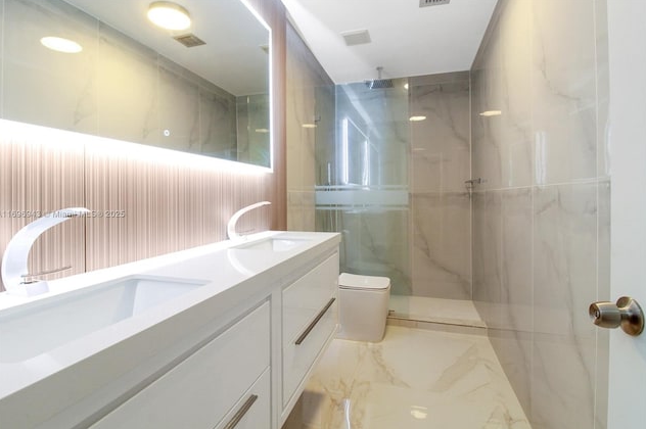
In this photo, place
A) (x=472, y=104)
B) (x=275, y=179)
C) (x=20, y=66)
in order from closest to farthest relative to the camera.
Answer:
(x=20, y=66), (x=275, y=179), (x=472, y=104)

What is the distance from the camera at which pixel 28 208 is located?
765 millimetres

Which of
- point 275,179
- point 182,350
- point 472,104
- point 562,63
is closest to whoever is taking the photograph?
point 182,350

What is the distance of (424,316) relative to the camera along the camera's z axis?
2698 mm

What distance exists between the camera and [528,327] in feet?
4.96

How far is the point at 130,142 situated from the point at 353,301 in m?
1.86

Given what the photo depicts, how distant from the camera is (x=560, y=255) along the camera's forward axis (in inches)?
46.3

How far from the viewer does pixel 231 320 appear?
700mm

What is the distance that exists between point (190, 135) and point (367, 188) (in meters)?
2.04

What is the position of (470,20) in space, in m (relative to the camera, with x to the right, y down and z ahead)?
(1.02, -1.33, 2.13)

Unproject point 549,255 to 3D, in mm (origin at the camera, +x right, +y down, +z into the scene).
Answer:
(931, 171, 1275)

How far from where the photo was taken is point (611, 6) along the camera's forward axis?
1.81 feet

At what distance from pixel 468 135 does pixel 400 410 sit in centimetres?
255

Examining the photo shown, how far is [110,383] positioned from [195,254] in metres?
0.75

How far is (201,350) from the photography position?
1.97 feet

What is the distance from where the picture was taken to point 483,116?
245 centimetres

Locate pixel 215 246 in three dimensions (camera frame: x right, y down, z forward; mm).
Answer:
(-481, 143, 1368)

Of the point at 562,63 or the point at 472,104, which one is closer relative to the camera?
the point at 562,63

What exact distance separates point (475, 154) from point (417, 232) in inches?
37.4

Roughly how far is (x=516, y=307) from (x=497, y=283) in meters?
0.46

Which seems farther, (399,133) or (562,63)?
(399,133)

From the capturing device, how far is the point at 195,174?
4.42 feet
